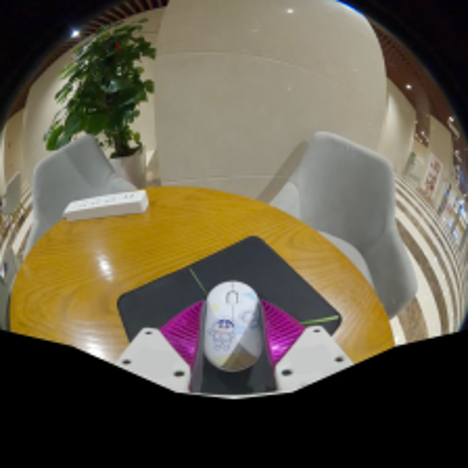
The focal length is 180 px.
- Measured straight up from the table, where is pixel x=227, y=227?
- 0.0 centimetres.
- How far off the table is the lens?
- 21.6 centimetres.
